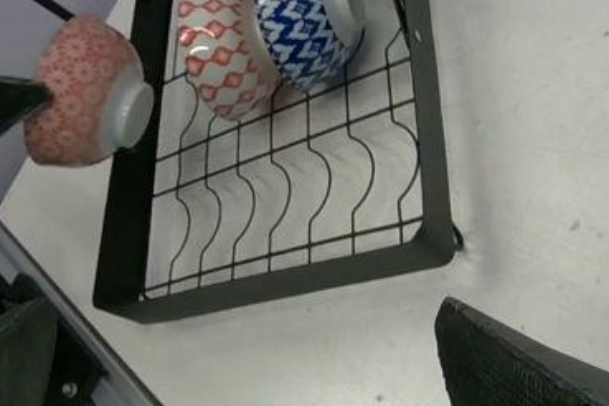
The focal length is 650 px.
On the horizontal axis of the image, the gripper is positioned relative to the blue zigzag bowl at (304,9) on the left.
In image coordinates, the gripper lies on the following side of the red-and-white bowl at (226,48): right.
